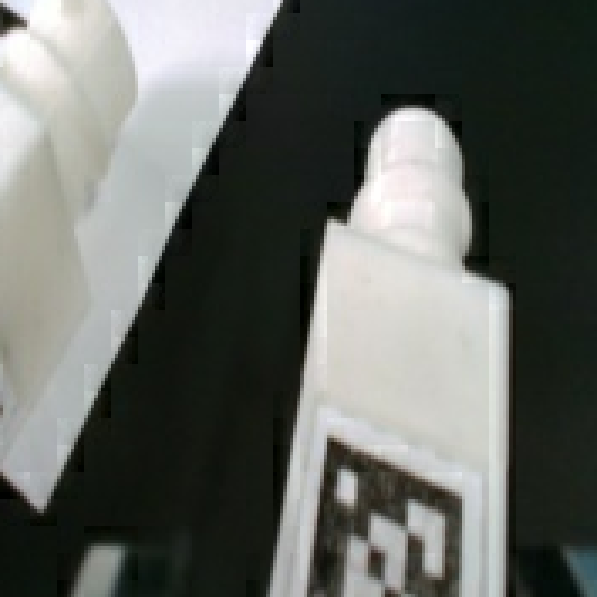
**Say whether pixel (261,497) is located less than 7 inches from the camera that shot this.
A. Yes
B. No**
A

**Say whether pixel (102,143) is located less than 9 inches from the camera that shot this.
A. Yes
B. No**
A

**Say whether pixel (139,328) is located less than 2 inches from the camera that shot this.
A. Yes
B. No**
B

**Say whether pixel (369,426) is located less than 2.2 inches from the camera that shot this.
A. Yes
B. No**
B

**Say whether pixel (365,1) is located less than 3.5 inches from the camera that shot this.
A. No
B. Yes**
A

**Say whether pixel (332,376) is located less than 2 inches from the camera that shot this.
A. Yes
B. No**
B

